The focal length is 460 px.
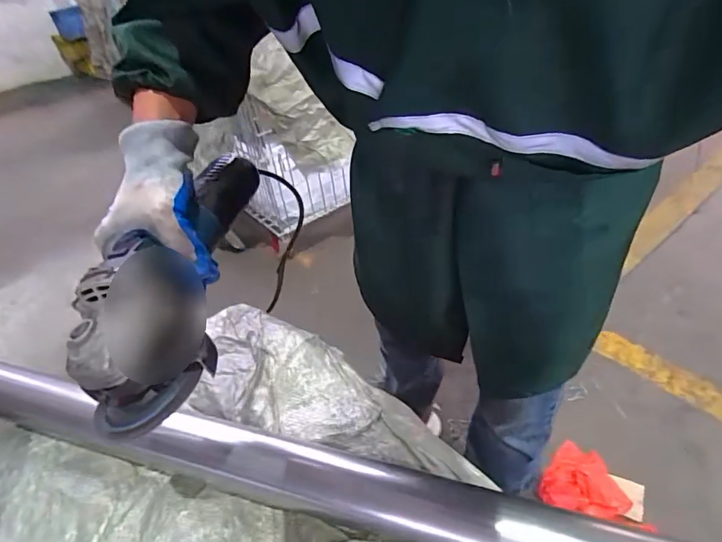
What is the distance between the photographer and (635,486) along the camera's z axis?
3.103ft

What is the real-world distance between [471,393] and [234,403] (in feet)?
2.680

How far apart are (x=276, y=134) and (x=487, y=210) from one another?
1.114m

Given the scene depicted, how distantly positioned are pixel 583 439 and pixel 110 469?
1.019 metres

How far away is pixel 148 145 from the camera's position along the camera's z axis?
0.398m

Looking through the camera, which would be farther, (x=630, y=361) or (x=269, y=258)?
(x=269, y=258)

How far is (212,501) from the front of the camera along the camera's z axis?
1.512 ft

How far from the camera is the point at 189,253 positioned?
384mm

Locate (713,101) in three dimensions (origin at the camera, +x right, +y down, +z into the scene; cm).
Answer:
(15.5, -7.4, 19.5)

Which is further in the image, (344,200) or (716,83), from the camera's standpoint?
(344,200)

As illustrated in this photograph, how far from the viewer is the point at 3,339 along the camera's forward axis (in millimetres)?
1581

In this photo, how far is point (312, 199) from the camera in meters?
1.708

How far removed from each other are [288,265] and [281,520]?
140.5cm

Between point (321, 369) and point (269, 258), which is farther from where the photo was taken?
point (269, 258)

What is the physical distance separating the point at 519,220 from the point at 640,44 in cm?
31.7

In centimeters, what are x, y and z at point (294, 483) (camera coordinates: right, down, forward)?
(-6.3, 20.2, 44.1)

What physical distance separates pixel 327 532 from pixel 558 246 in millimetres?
372

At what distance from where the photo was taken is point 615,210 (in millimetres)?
472

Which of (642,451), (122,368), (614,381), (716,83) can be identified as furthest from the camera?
(614,381)

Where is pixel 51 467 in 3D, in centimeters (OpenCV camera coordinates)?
(-33.3, 21.1, 51.3)

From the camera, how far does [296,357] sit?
58.0cm

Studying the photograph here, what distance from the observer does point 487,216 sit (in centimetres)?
50.7

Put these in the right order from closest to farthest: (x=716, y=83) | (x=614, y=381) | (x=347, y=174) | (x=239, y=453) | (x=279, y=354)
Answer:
(x=716, y=83), (x=239, y=453), (x=279, y=354), (x=614, y=381), (x=347, y=174)
